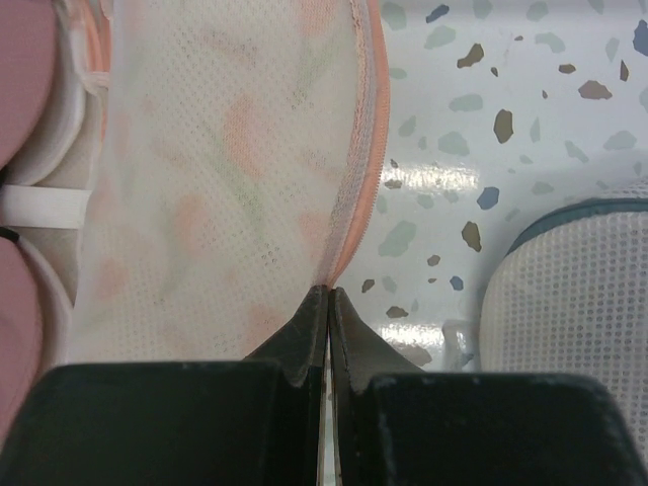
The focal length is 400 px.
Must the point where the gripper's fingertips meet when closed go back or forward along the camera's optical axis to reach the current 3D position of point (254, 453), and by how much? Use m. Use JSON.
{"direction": "back", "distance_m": 0.117}

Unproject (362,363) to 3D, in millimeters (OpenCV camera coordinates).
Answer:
(6, 23, 79)

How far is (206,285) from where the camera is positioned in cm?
20.5

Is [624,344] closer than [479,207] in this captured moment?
Yes

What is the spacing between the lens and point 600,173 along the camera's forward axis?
24.8 centimetres

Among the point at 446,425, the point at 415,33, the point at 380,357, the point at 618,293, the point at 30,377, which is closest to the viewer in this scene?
the point at 446,425

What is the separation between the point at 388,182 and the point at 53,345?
215mm

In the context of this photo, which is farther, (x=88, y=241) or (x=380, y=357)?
(x=88, y=241)

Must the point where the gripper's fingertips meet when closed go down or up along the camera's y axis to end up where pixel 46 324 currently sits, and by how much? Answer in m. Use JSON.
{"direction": "down", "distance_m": 0.024}

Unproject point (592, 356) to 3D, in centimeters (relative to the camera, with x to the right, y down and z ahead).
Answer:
(13.3, 5.5, 20.1)

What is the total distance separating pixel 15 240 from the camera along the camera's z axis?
0.218 meters

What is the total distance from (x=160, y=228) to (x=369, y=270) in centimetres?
12.3

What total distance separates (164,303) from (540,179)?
23.3 cm

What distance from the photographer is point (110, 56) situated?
0.735 ft

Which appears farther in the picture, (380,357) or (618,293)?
(618,293)

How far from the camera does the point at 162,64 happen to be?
0.676 feet

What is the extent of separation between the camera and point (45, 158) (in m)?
0.222

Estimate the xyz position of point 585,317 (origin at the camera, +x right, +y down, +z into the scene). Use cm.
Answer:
(12.8, 3.4, 19.9)

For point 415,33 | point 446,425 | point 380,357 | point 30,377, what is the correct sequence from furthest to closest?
point 415,33
point 30,377
point 380,357
point 446,425

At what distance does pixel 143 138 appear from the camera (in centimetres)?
21.6

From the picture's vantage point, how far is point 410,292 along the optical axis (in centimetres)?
24.9

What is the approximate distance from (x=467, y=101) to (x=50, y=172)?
251mm

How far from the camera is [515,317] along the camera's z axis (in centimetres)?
22.3

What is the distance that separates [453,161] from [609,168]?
100 mm

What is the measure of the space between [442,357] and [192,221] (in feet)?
0.560

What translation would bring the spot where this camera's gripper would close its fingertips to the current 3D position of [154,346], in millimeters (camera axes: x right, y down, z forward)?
(-91, 33, 57)

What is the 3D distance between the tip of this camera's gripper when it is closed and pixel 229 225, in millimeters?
80
